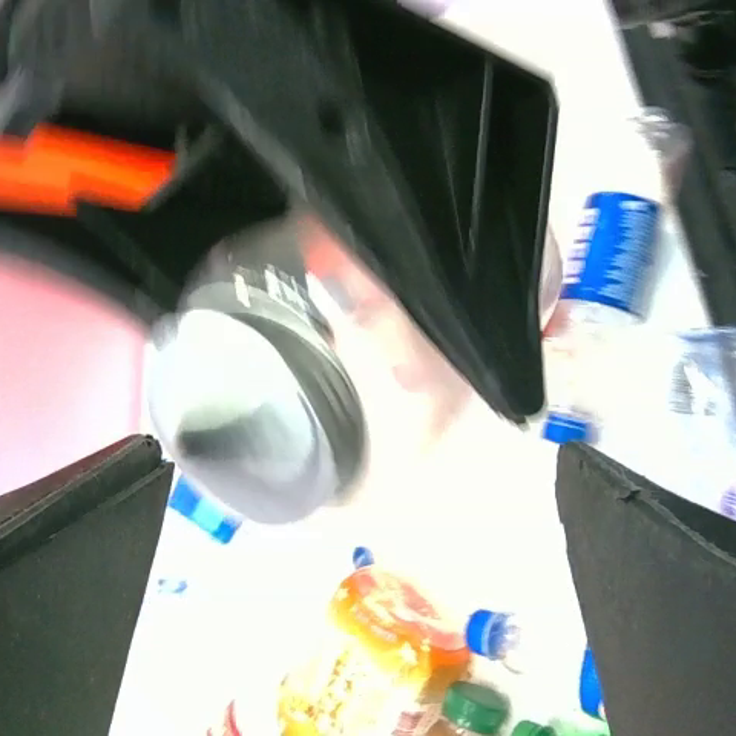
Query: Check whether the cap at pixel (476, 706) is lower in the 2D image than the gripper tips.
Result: yes
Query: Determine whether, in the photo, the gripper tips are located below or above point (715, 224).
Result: below
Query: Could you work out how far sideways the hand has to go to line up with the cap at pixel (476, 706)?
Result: 6.8 cm to the right
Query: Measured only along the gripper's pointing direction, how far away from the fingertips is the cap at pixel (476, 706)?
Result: about 2.5 cm
